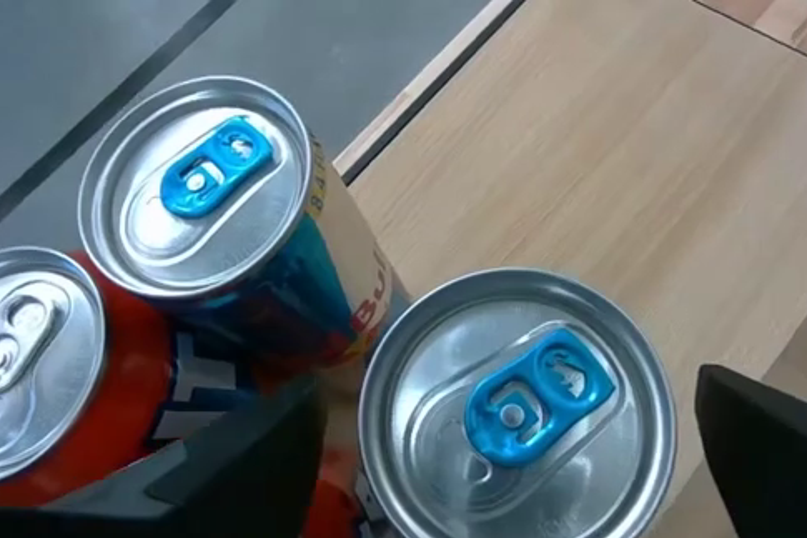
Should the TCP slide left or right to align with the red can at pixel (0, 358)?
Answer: left
